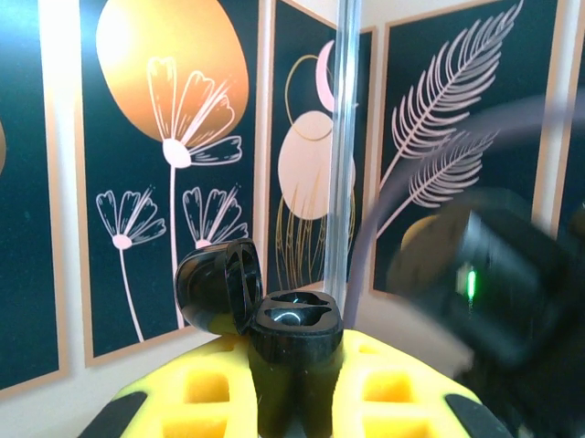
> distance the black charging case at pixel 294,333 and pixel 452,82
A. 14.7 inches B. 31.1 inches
B.
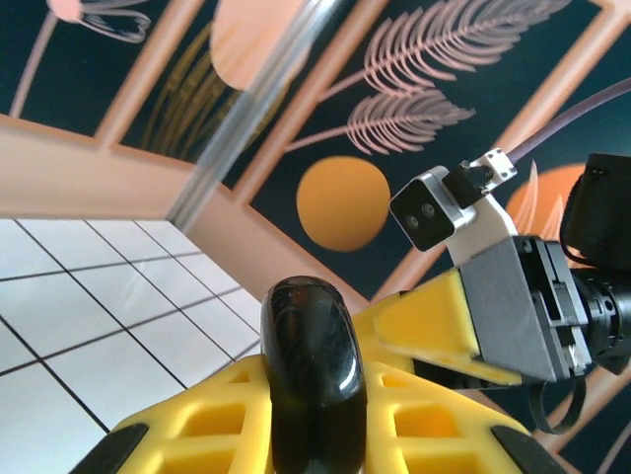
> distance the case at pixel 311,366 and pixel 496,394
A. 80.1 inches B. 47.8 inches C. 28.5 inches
C.
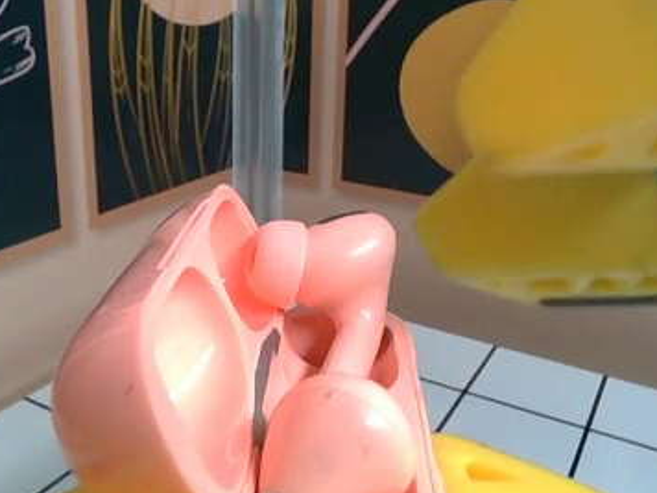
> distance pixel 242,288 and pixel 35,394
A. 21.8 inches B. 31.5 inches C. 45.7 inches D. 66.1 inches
A.
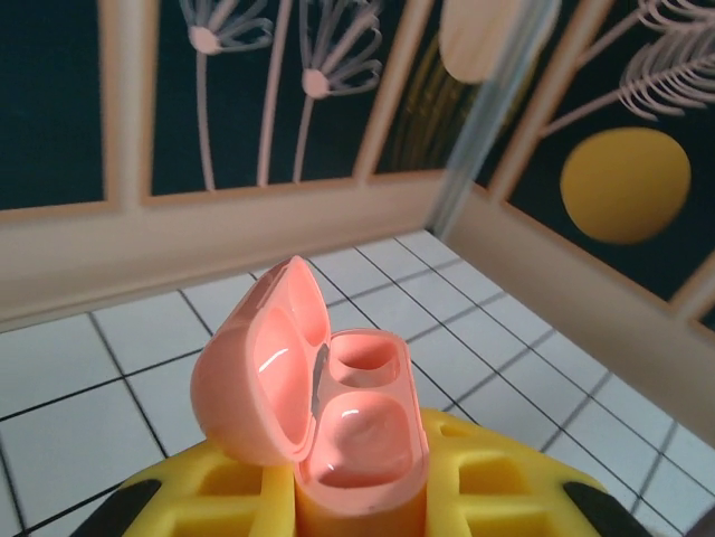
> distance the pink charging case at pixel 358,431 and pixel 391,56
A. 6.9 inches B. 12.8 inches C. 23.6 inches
C.
